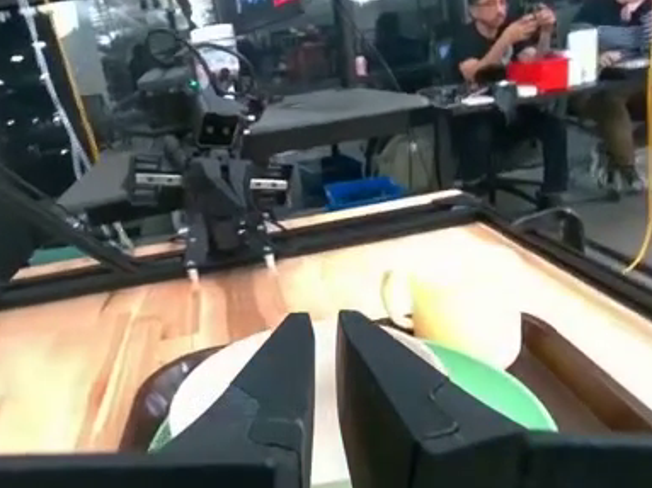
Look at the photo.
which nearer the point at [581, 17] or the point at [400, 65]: the point at [581, 17]
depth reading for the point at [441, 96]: 2.39 meters
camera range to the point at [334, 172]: 3.45 meters
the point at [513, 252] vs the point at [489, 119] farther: the point at [489, 119]
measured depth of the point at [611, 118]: 2.76 meters
